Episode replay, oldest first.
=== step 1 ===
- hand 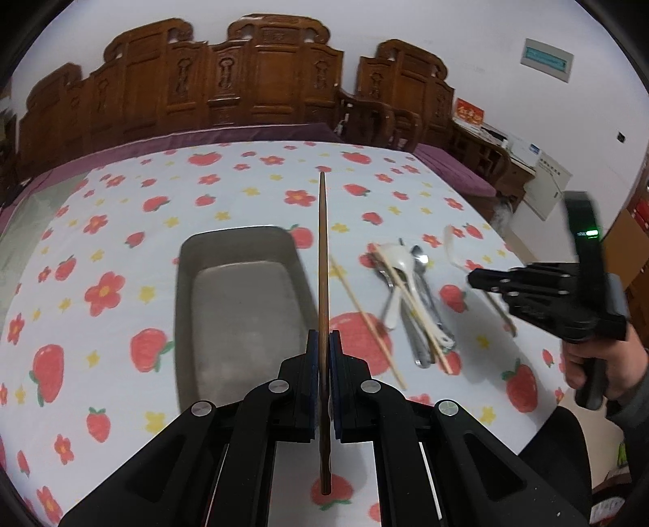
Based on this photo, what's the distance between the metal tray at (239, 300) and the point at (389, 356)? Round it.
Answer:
About 0.17 metres.
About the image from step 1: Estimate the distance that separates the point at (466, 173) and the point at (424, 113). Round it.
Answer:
About 0.53 metres.
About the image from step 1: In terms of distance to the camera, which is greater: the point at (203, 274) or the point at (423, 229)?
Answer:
The point at (423, 229).
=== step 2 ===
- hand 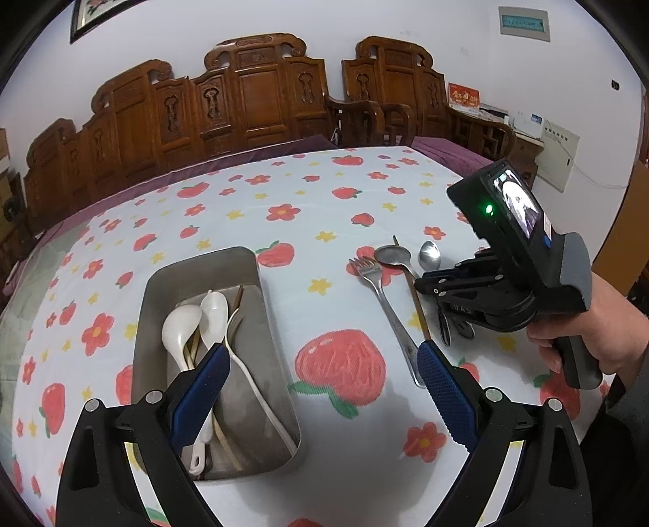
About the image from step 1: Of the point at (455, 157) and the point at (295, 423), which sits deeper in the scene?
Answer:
The point at (455, 157).
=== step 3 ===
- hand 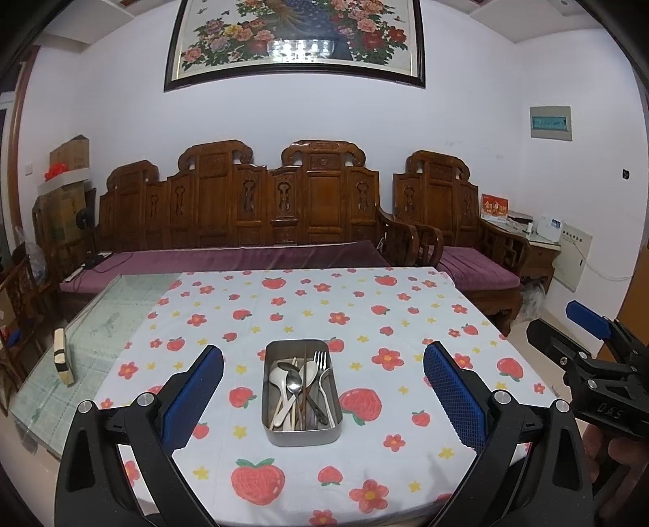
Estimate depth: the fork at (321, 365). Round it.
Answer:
About 0.47 metres.
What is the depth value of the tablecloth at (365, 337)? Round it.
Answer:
About 0.58 metres.
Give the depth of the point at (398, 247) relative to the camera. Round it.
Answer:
About 1.18 metres.
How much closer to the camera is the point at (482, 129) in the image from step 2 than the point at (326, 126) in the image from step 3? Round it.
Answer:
0.36 metres.
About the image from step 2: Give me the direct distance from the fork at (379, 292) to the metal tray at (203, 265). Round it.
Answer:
About 0.19 metres.
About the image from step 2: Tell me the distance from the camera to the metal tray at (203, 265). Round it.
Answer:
About 0.24 metres.
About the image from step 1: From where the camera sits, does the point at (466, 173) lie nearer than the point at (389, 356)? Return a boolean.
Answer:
False
